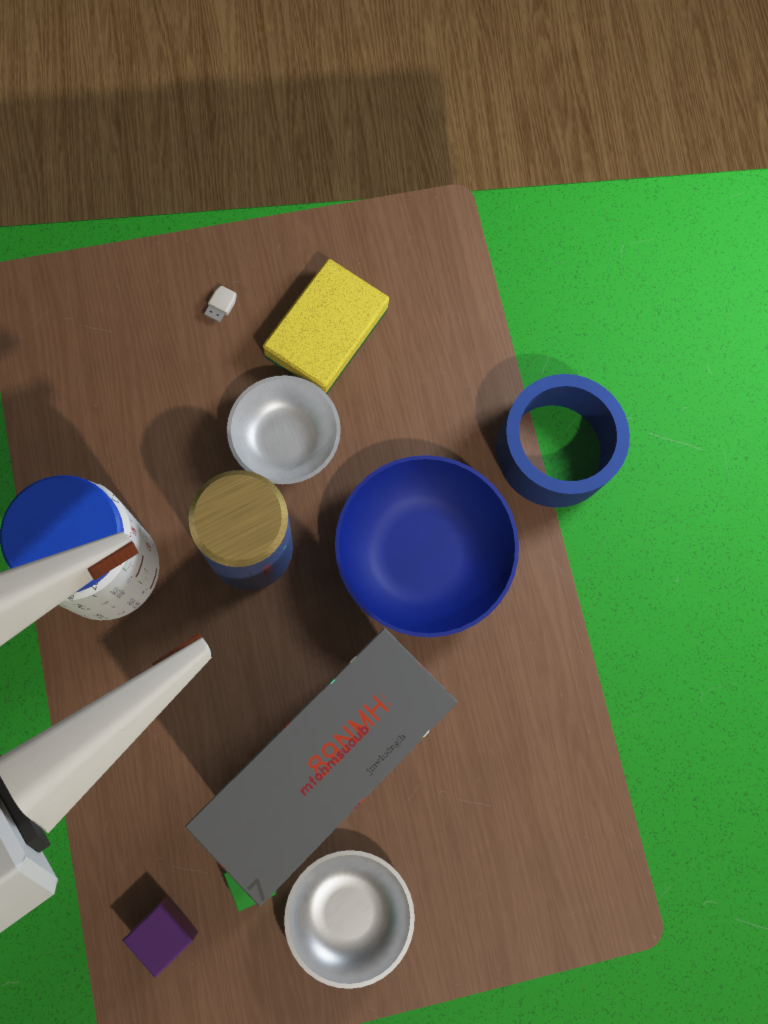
| depth margin the spot at (599,130) over the cube at pixel (160,937) (m) | 1.236 |
| range to the spot at (1,561) (m) | 0.778 |
| depth to the spot at (140,707) (m) | 0.429 |
| the box at pixel (320,766) depth (m) | 0.569 |
| camera range to the plug at pixel (220,303) (m) | 0.823 |
